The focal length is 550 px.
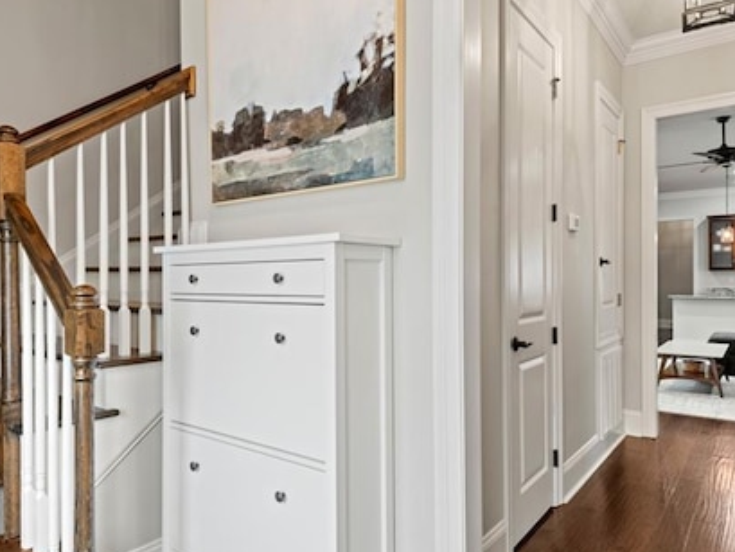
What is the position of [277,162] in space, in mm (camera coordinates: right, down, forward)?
(-333, -414, 2026)

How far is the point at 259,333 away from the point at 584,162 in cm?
258

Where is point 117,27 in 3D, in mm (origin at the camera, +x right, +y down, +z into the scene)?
(-1622, -1602, 3569)

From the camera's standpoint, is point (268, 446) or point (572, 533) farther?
point (572, 533)

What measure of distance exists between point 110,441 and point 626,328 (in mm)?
3679

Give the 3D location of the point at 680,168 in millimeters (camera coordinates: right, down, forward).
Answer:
(4441, -1524, 8064)

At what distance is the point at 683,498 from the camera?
9.65 ft

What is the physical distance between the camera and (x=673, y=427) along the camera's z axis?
4378mm

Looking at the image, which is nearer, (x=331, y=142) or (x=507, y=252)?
(x=331, y=142)

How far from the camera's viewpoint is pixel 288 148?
6.54 feet

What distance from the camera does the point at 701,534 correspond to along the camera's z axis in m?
2.52

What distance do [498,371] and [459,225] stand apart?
2.74ft

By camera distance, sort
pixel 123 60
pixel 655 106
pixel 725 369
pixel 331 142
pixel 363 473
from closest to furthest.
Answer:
pixel 363 473 < pixel 331 142 < pixel 123 60 < pixel 655 106 < pixel 725 369

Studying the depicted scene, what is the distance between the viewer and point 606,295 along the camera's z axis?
380 centimetres

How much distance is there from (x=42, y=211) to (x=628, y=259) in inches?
158

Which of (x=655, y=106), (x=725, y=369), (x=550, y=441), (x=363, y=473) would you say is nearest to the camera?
(x=363, y=473)

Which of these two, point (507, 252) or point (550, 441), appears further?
point (550, 441)

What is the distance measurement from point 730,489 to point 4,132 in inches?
150

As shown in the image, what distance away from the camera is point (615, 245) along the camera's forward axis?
402 cm

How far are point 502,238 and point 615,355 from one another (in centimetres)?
222

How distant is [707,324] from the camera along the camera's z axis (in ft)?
26.8

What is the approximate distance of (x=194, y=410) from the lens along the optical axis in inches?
71.7

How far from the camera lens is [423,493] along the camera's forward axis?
5.26 ft
